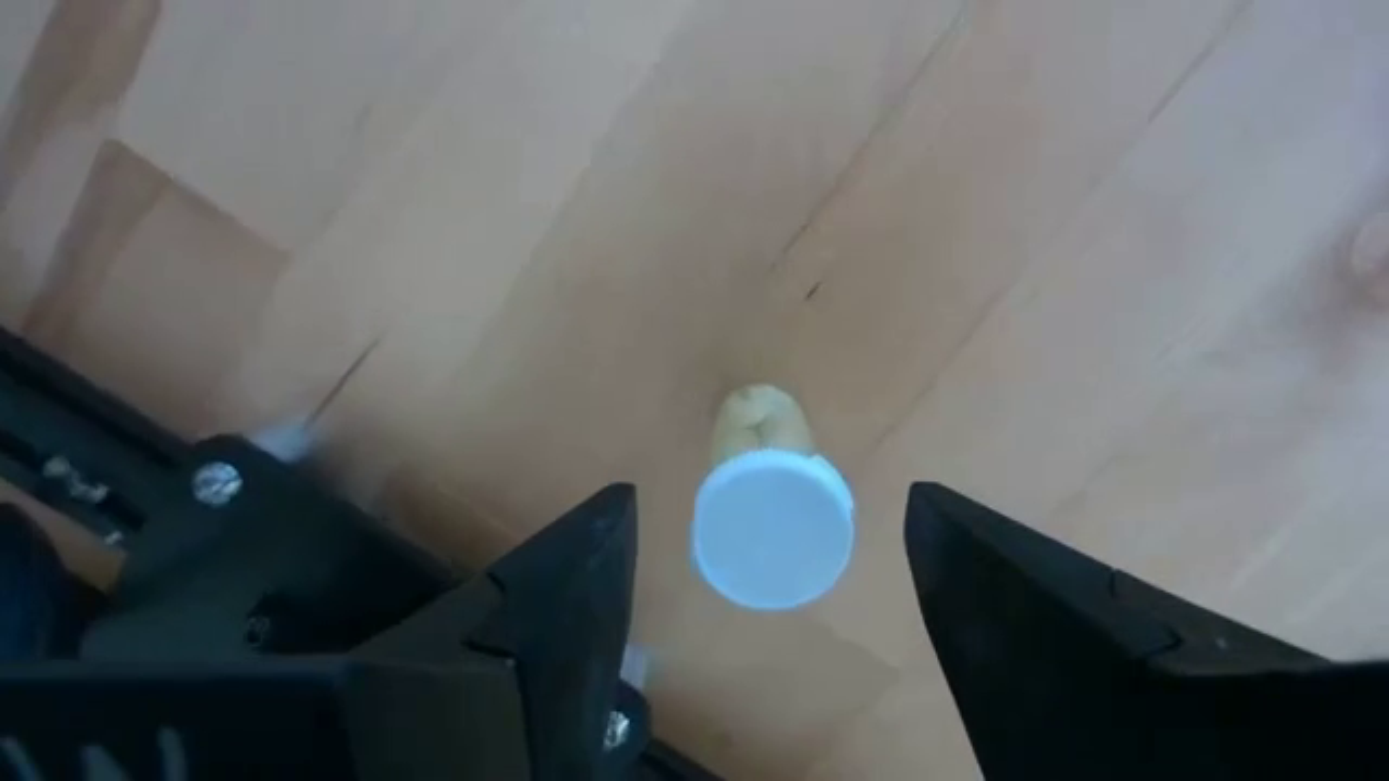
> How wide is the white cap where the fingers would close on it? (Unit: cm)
2.4 cm
